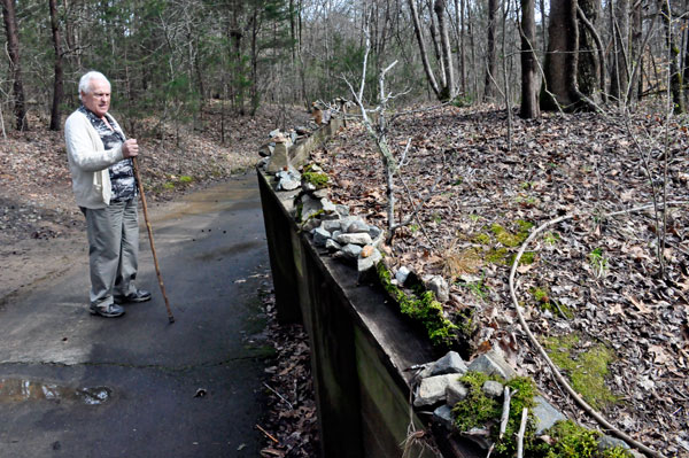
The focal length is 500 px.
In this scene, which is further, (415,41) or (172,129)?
(415,41)

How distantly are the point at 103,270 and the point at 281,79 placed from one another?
24.2 metres

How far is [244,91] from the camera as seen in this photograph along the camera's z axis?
76.9 feet

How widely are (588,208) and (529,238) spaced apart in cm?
102

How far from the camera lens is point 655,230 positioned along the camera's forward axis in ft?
13.2

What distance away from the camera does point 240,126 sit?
24.3 m

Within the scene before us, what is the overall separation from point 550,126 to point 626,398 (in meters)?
5.89

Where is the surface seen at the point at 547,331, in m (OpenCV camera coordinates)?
(1.21, 0.61, 2.97)

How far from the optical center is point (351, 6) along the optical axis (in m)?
33.6

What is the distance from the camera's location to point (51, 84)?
53.6 feet

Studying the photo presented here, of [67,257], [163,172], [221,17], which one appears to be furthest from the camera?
[221,17]

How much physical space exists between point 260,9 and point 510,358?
86.6 feet

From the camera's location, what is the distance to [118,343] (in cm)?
464

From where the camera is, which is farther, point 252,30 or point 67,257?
point 252,30

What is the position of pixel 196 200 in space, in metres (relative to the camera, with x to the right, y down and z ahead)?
(-3.50, -0.68, 11.81)

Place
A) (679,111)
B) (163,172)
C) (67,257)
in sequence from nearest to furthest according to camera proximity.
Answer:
(67,257) → (679,111) → (163,172)

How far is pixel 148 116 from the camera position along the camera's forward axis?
15.9 meters

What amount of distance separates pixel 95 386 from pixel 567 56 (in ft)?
28.0

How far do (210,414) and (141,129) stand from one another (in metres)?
14.7

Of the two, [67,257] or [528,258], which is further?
[67,257]

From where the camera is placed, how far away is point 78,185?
15.6ft

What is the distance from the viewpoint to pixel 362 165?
6453 millimetres

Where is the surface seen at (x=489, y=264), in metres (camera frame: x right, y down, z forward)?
(1.04, 0.26, 3.57)
